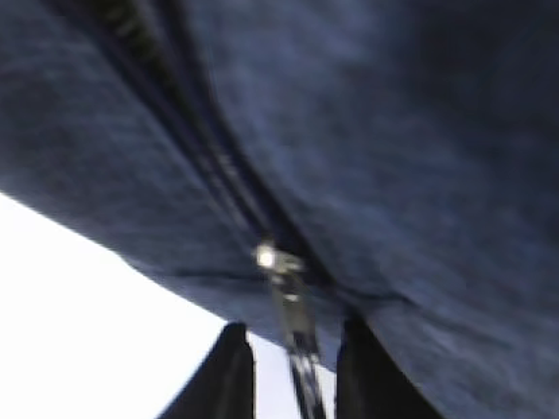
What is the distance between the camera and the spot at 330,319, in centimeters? 12.0 centimeters.
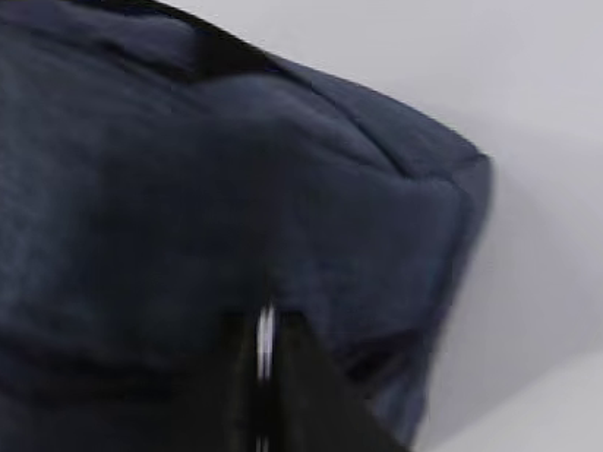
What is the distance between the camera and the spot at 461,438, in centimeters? 26.7 centimeters.
